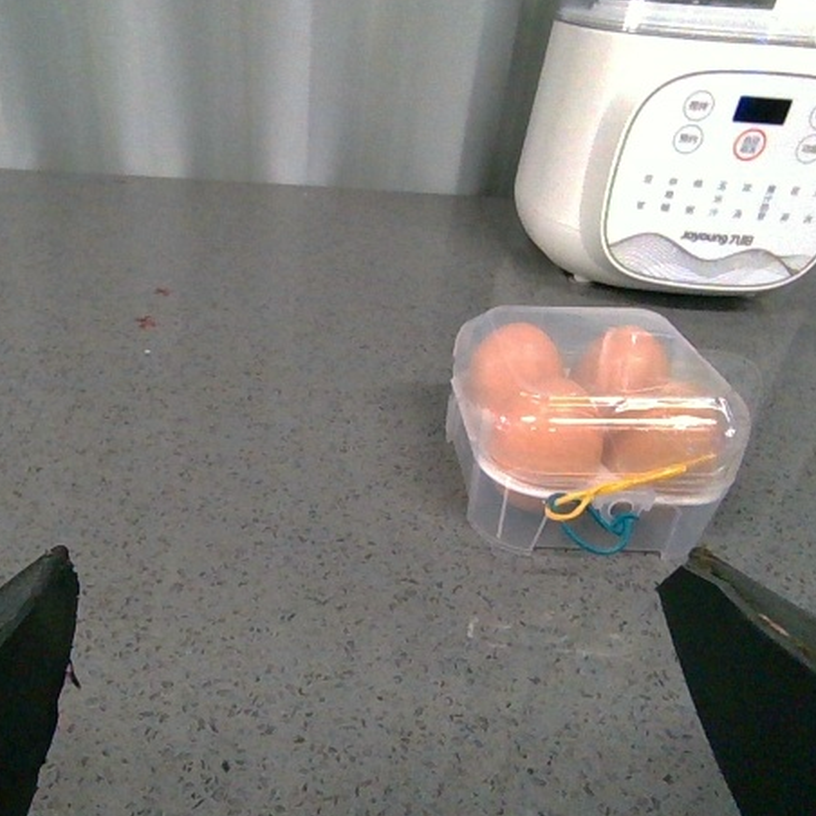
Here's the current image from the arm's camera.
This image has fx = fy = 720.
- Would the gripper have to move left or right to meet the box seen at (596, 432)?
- Right, judging by the image.
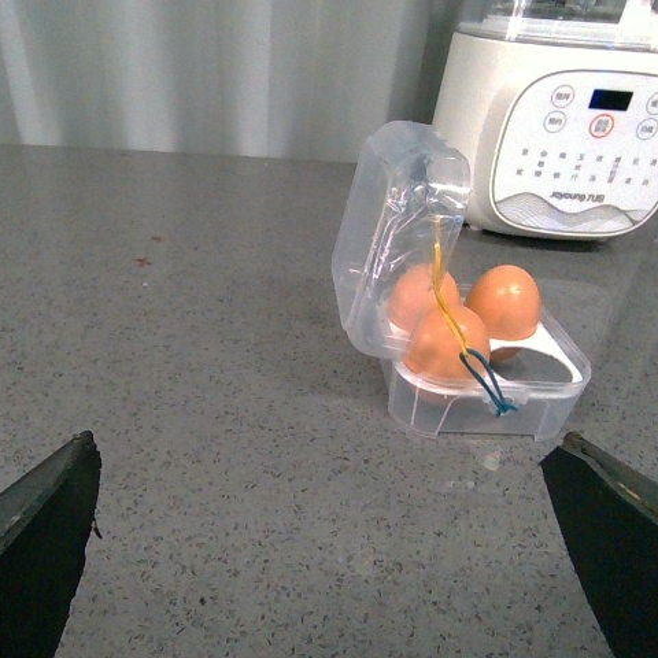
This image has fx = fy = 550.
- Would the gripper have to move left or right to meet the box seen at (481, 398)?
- Right, judging by the image.
